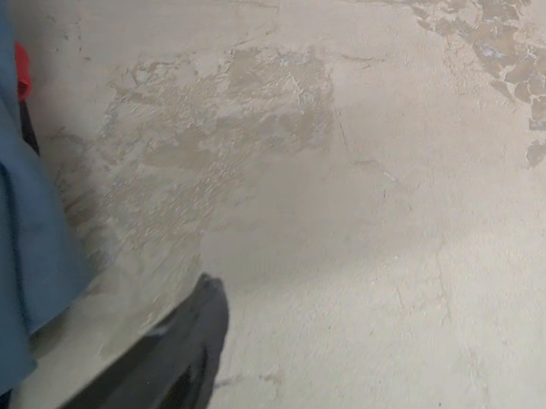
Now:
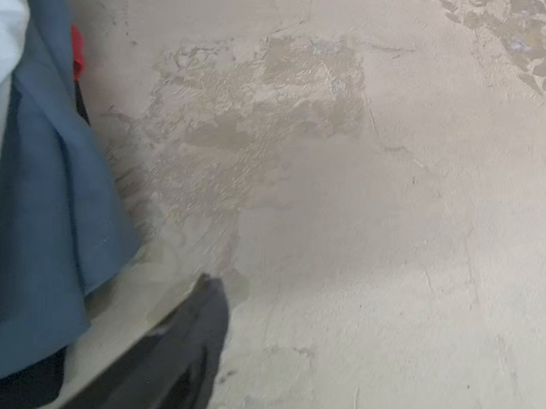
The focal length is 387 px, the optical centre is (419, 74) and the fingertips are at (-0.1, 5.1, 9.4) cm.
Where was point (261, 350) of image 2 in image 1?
[224, 380]
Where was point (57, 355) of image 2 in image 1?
out of view
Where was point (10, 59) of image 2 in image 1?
out of view
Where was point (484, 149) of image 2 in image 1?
[456, 159]
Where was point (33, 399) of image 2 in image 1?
out of view
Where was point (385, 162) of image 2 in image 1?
[355, 176]
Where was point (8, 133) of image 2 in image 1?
out of view
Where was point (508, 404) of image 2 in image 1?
out of view
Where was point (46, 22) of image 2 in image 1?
out of view
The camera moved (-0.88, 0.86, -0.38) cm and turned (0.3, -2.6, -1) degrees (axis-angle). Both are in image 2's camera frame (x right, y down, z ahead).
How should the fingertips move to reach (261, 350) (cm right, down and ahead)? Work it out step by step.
In image 1: (224, 380)
Lens distortion: small
Without the rotation = (224, 380) rotated by (-0.3, 2.6, 1) degrees = (240, 373)
Parallax in y = 373 - 350 = 23 px
Pixels from centre = 373 - 74 = 299 px
Depth = (focal length * move down - pixels from centre * move ahead) / parallax = (387 * 0.86 - 299 * (-0.38)) / 23 = (332.82 - (-113.62)) / 23 = 446.44 / 23 = 19.4 cm
Right of the camera ~ -7.9 cm
Down from the camera ~ 13.0 cm
From the fingertips = (right, down, depth) - fingertips = (-7.9, 13.0, 19.4) - (-0.1, 5.1, 9.4) = (-7.8, 7.9, 10.0) cm
Is that point where the fingertips would close? no
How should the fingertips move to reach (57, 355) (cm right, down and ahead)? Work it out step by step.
In image 1: out of view, so can't triangulate
Depth by eye ~ 17.9 cm
Right of the camera ~ -16.8 cm
Down from the camera ~ 12.3 cm
From the fingertips = (right, down, depth) - fingertips = (-16.8, 12.3, 17.9) - (-0.1, 5.1, 9.4) = (-16.7, 7.2, 8.5) cm
Is that point where the fingertips would close? no
